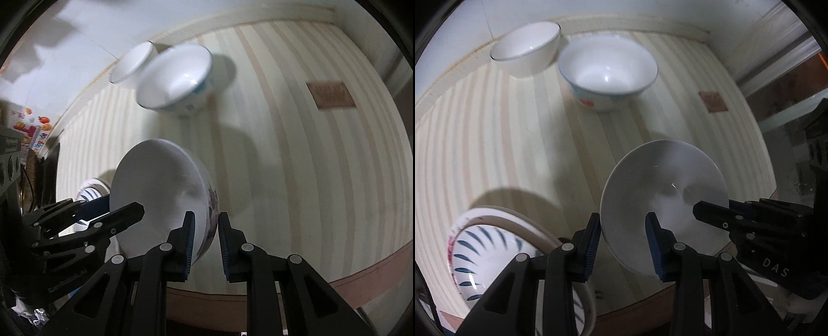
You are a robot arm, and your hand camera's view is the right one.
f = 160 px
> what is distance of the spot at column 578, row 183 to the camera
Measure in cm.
Approximately 18.1 cm
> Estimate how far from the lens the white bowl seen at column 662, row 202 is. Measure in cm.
Approximately 14.9 cm
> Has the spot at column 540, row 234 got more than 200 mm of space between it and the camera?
No
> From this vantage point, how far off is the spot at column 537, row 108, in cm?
Approximately 18.2 cm
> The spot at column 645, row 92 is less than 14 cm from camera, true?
No
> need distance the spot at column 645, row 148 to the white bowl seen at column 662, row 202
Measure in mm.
Approximately 56 mm
